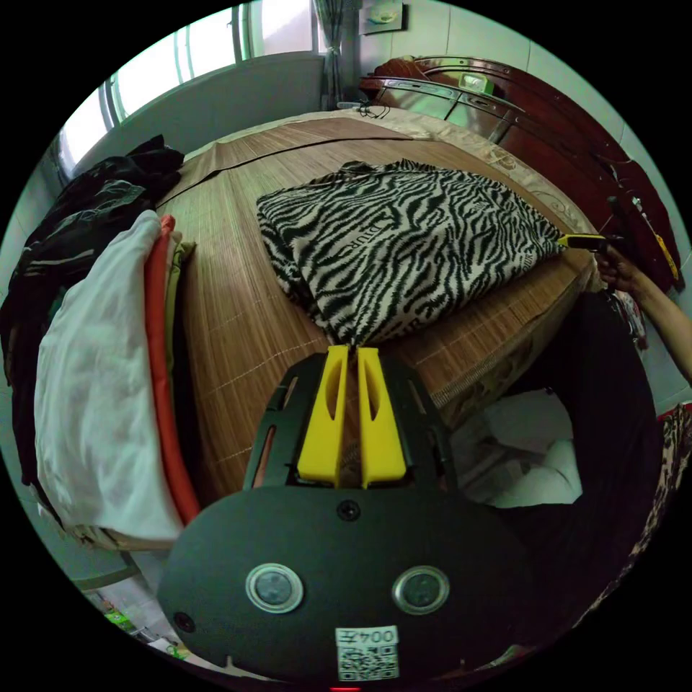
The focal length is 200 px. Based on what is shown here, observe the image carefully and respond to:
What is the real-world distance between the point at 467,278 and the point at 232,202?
0.493m

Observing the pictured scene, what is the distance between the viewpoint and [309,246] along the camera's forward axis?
23.5 cm

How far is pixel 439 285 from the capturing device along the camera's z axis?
0.227m

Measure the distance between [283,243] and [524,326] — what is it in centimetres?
36.0

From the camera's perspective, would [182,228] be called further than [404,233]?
Yes

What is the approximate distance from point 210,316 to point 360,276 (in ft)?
0.651

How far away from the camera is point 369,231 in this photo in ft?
0.837

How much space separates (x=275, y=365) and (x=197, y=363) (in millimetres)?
106

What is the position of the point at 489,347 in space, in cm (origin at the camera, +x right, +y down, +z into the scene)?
(17.5, -0.8, 21.6)

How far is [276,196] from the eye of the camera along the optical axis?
0.295 m

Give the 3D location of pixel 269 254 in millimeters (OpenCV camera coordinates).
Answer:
(-107, -134, 249)

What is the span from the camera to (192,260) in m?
0.273

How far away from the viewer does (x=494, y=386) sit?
235 mm

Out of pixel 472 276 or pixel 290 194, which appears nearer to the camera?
pixel 472 276

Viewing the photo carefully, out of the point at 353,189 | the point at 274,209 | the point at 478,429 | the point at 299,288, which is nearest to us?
the point at 299,288

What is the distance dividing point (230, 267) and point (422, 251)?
27.9 cm

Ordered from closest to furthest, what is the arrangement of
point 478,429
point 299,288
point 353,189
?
1. point 299,288
2. point 353,189
3. point 478,429

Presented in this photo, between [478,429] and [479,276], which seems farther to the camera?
[478,429]

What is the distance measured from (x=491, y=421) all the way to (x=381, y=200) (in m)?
1.029

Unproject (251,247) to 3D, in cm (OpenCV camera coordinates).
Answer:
(-15.0, -16.4, 27.3)

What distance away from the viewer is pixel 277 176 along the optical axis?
0.378 m

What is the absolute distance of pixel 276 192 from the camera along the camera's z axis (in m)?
0.301

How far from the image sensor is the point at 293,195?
294 millimetres
